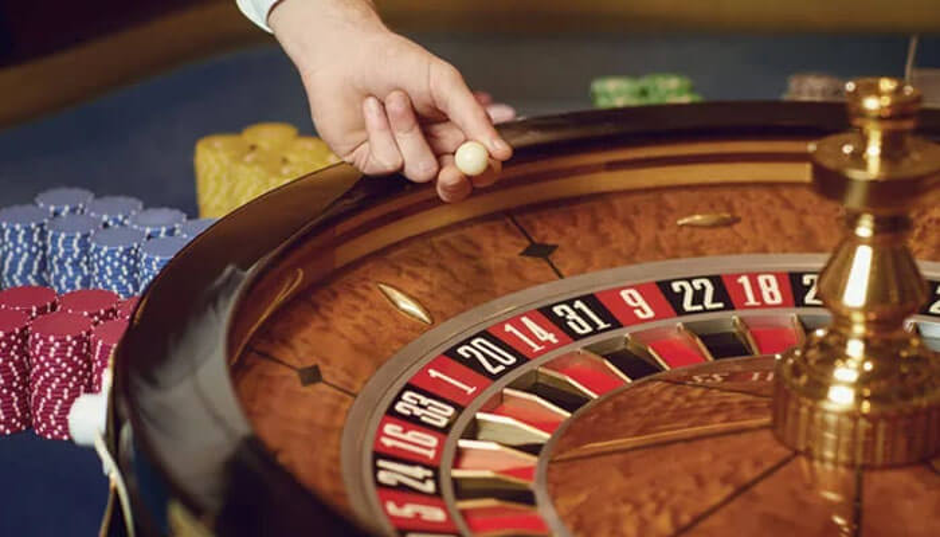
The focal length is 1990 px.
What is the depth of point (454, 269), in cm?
130.2
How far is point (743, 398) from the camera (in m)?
1.185
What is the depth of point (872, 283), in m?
1.101
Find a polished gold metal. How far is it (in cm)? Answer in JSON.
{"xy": [709, 220], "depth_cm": 138.6}
